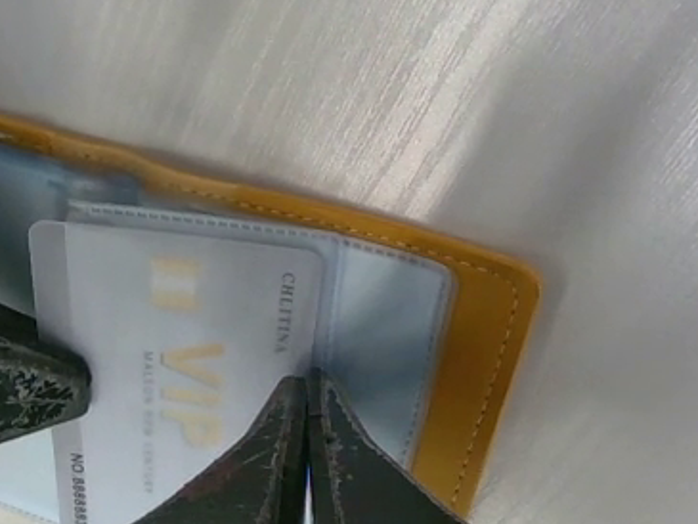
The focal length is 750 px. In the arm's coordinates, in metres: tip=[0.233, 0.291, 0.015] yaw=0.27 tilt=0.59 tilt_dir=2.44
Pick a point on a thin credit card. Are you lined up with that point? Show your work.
Thin credit card: at (186, 326)
Where the gripper would land: (316, 382)
Gap right in the picture ≈ -0.022 m
Gap up in the picture ≈ 0.014 m
Picture right, in the arm's axes = (cos(yaw), sin(yaw)) = (cos(0.27), sin(0.27)) = (0.964, 0.267)
Picture up, in the arm's axes = (-sin(yaw), cos(yaw)) = (-0.267, 0.964)
Move = gap right × picture right + gap up × picture up = -0.022 × (0.964, 0.267) + 0.014 × (-0.267, 0.964) = (-0.025, 0.008) m
Target = tip + move = (0.233, 0.291) + (-0.025, 0.008) = (0.208, 0.299) m
Distance to move = √((-0.025)² + 0.008²) = 0.026 m
Lined up (within 0.02 m)? 0.026 ≥ 0.02, so no
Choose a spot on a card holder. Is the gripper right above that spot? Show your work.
Card holder: at (71, 169)
Where the gripper would land: (316, 382)
Gap right in the picture ≈ -0.050 m
Gap up in the picture ≈ 0.041 m
Picture right, in the arm's axes = (cos(yaw), sin(yaw)) = (cos(0.27), sin(0.27)) = (0.964, 0.267)
Picture up, in the arm's axes = (-sin(yaw), cos(yaw)) = (-0.267, 0.964)
Move = gap right × picture right + gap up × picture up = -0.050 × (0.964, 0.267) + 0.041 × (-0.267, 0.964) = (-0.059, 0.026) m
Target = tip + move = (0.233, 0.291) + (-0.059, 0.026) = (0.174, 0.317) m
Distance to move = √((-0.059)² + 0.026²) = 0.064 m
Lined up (within 0.02 m)? 0.064 ≥ 0.02, so no
